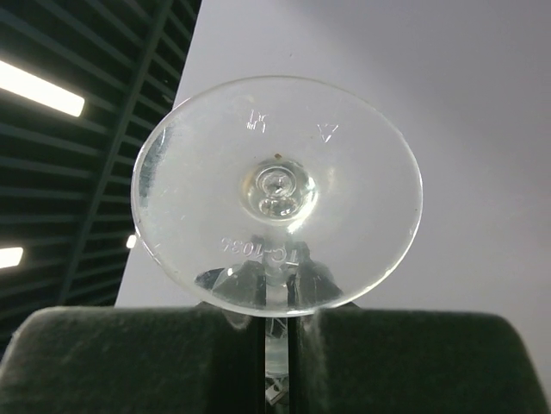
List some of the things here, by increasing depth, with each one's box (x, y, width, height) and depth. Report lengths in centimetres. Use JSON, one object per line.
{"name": "white ceiling light", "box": [0, 60, 84, 56], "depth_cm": 156.0}
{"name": "white ceiling light", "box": [0, 247, 23, 21], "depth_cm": 187.6}

